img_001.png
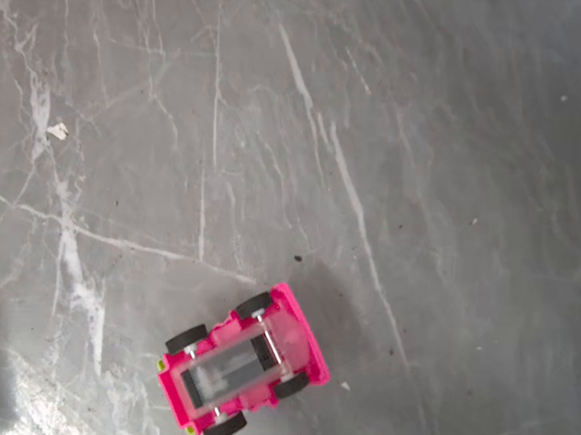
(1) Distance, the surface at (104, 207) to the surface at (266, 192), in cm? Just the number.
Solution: 6.0
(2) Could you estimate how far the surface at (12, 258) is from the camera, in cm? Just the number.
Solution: 17.0
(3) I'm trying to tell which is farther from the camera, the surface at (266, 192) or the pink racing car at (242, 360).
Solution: surface at (266, 192)
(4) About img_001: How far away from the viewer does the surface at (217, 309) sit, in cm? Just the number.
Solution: 17.1
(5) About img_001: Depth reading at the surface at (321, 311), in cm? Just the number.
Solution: 17.3
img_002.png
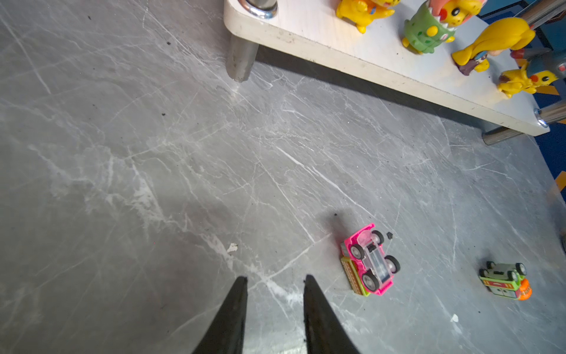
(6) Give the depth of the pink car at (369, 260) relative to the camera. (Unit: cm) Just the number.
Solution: 15.5
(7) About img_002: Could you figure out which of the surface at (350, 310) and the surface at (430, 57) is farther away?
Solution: surface at (430, 57)
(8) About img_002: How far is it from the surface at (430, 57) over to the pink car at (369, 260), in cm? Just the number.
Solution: 22.1
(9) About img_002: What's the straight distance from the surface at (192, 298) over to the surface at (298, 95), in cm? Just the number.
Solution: 19.7
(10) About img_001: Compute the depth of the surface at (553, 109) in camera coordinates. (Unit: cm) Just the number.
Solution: 19.2
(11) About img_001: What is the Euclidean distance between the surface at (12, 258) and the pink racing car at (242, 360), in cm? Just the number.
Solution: 9.8
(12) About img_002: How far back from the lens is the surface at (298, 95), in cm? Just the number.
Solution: 21.9
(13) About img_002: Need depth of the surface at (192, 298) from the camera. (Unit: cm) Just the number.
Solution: 13.0
